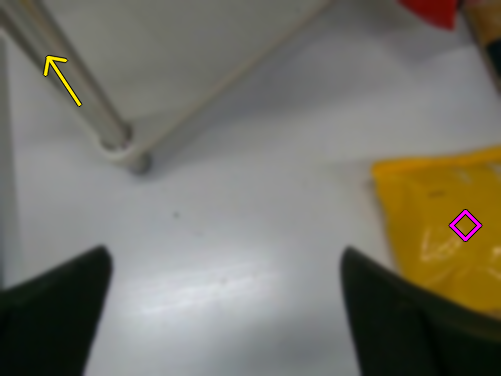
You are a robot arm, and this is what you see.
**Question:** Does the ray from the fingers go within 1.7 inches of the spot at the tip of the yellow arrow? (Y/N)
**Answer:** N.

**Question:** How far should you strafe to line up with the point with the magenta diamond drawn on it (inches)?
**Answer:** Right: 7.6 inches.

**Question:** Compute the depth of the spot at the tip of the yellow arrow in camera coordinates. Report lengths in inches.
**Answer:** About 8.6 inches.

